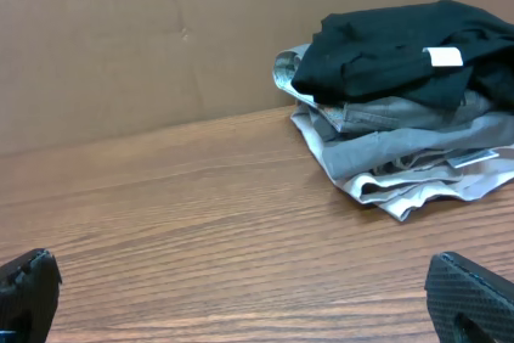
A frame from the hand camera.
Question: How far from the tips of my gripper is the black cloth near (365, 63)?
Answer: 31.4 centimeters

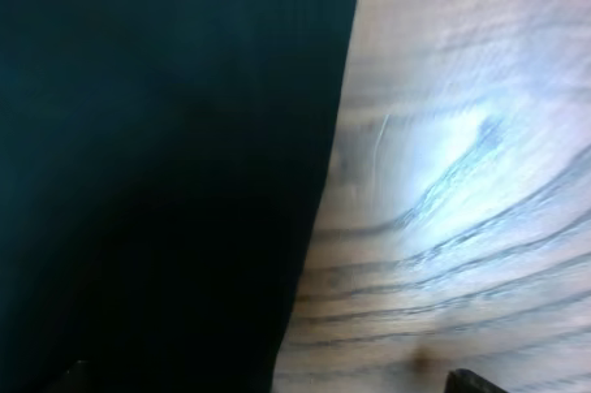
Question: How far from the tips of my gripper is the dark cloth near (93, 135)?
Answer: 8.1 centimeters

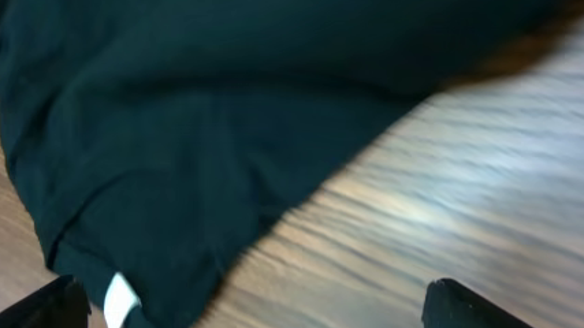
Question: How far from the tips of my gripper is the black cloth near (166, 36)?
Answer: 17.7 centimeters

